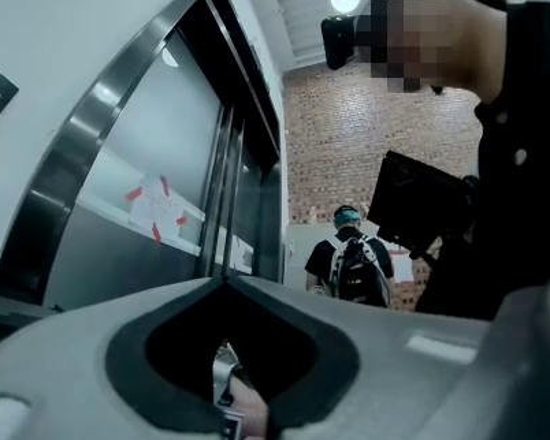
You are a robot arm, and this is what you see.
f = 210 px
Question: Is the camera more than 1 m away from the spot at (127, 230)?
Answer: no

